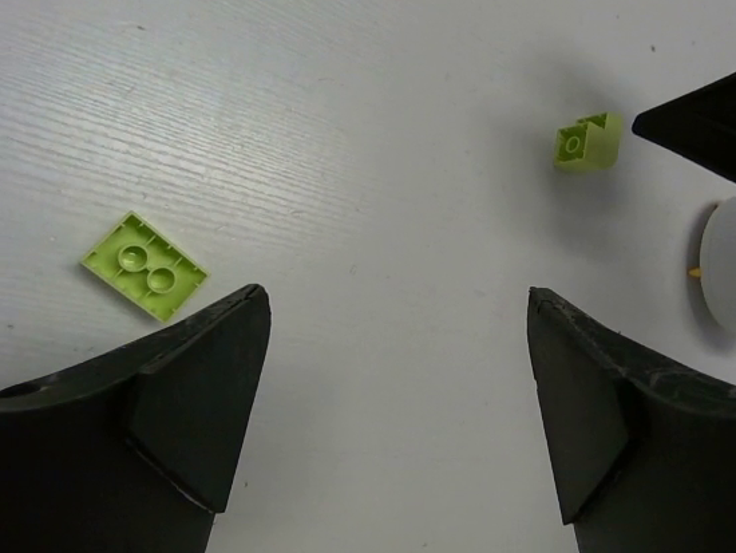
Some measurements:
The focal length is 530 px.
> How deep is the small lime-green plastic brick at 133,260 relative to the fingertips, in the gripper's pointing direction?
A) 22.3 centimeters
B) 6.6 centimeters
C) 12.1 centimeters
B) 6.6 centimeters
